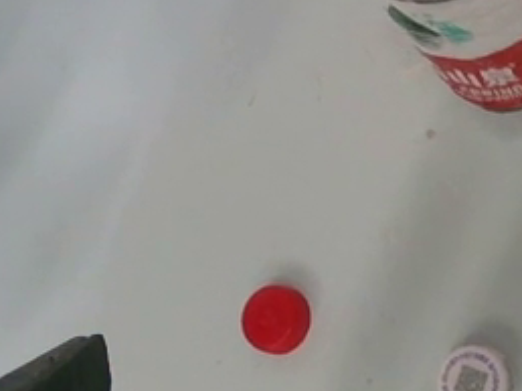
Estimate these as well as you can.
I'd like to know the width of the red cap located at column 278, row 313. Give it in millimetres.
31 millimetres
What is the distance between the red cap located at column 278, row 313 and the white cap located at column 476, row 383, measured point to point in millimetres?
99 millimetres
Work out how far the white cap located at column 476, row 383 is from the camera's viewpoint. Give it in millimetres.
311 millimetres
